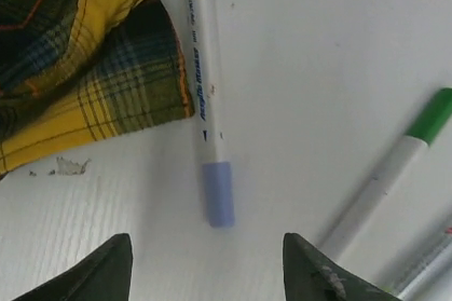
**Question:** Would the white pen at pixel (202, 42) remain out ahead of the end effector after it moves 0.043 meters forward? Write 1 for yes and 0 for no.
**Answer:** 1

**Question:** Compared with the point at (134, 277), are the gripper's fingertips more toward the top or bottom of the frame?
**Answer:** Top

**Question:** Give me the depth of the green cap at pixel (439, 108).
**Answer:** 0.20 meters

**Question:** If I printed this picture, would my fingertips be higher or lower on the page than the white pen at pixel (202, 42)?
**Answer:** Lower

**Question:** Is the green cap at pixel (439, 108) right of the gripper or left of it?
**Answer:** Right

